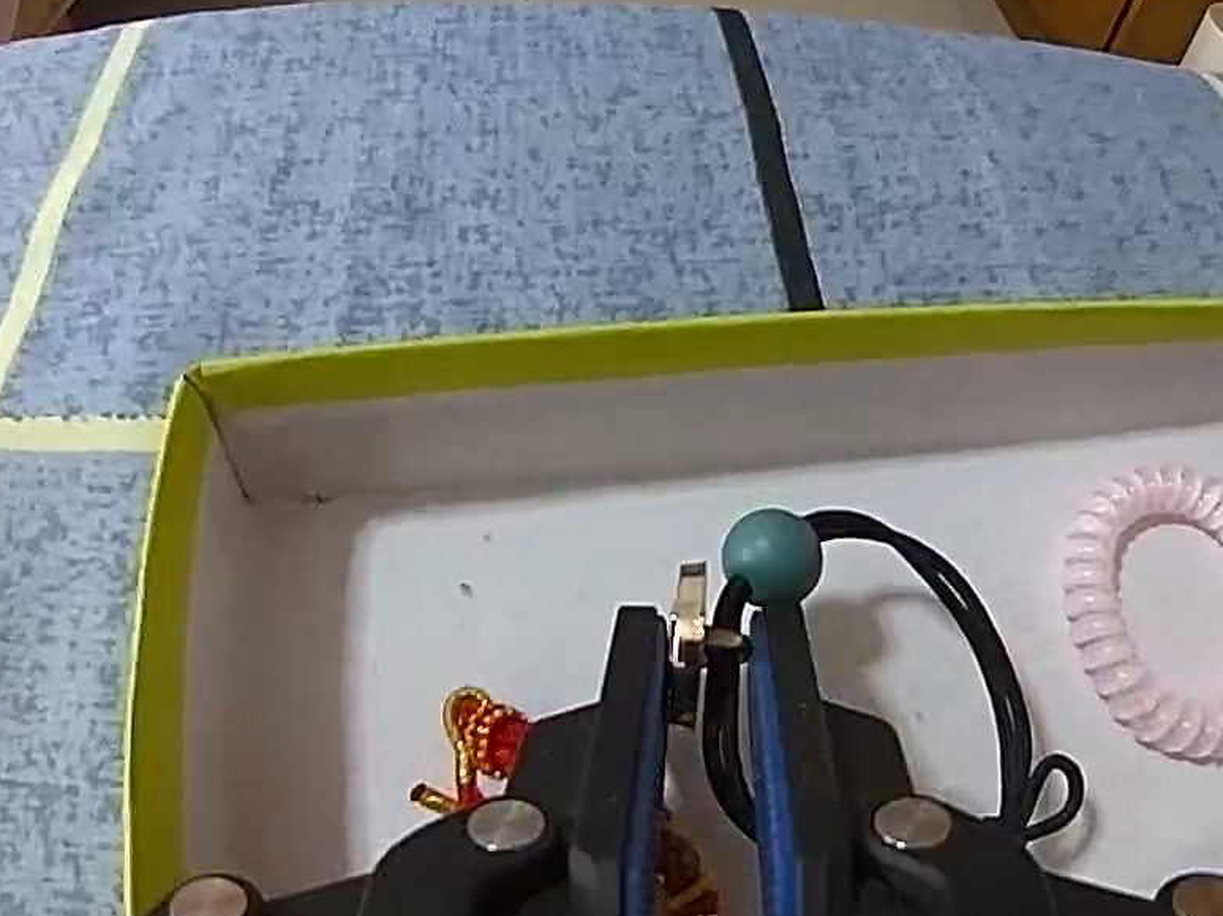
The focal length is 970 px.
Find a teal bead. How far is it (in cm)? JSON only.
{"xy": [775, 548], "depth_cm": 12.3}
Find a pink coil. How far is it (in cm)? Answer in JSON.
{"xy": [1222, 727], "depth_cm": 13.6}
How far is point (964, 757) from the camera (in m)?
0.134
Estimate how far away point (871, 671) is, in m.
0.141
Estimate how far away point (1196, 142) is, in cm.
23.9
